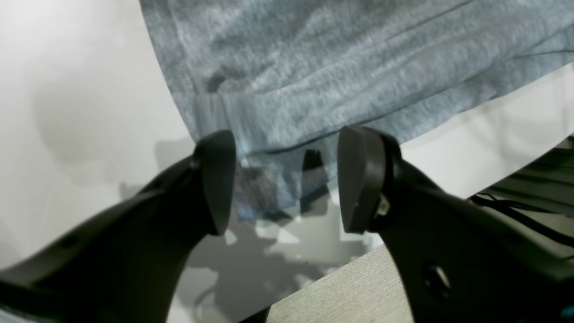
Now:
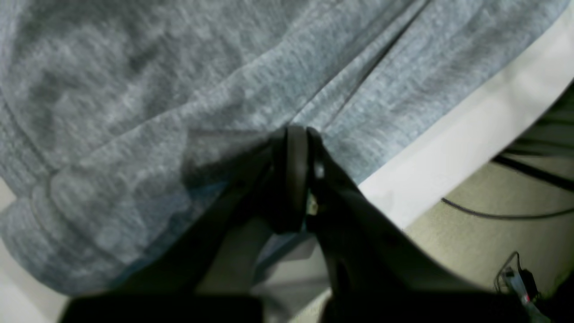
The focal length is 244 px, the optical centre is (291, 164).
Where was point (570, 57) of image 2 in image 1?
[525, 149]
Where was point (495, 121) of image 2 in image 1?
[473, 182]
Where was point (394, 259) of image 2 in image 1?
on the gripper
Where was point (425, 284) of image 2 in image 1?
on the gripper
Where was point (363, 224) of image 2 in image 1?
on the gripper
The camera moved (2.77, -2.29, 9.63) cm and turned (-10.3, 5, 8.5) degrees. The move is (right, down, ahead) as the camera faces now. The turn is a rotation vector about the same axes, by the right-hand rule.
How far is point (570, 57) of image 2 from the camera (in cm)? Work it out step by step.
Same point in image 1: (525, 149)
Lens distortion: too large to triangulate
Depth by eye ≈ 14.1 cm
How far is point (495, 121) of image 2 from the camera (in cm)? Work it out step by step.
Same point in image 1: (473, 182)
Lens distortion: small
Corrected for the turn = (473, 182) rotated by (10.3, -5, -8.5) degrees = (441, 114)
Parallax in x = 441 − 495 = -54 px
Pixels from centre = 441 − 291 = 150 px
Depth = (focal length × move right − pixels from centre × move ahead) ÷ parallax = (244 × 2.77 − 150 × 9.63) ÷ (-54) = (675.88 − 1444.5) ÷ (-54) = -768.62 ÷ (-54) = 14.2 cm
